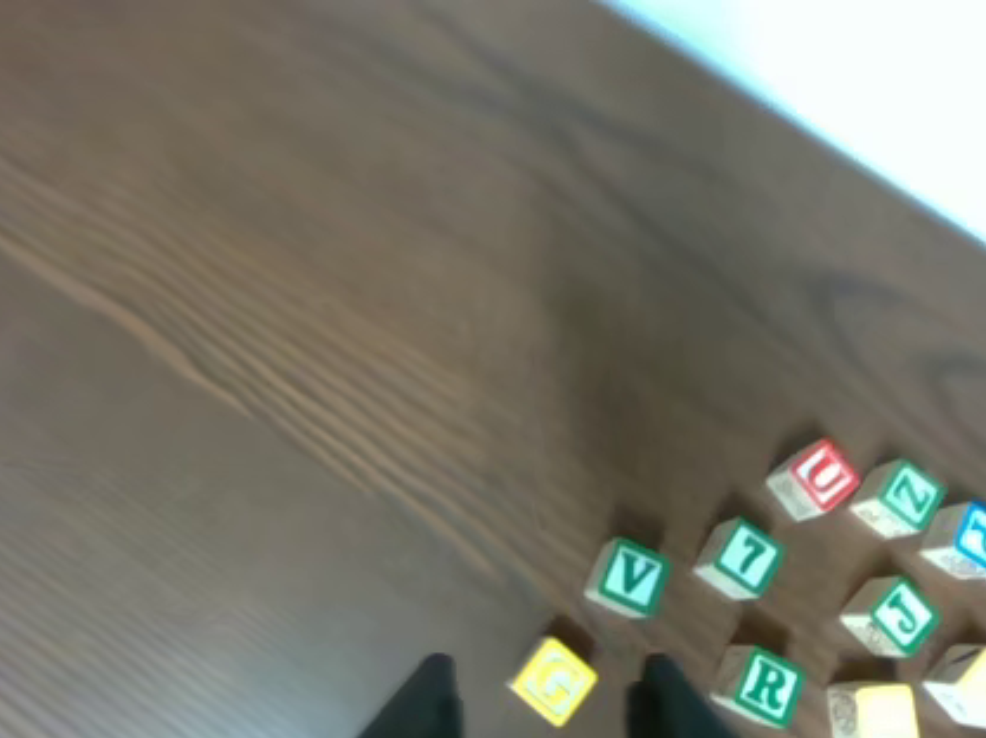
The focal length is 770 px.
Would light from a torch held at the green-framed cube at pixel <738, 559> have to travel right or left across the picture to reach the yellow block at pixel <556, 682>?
left
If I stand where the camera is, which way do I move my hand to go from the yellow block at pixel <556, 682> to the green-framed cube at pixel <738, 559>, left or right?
right
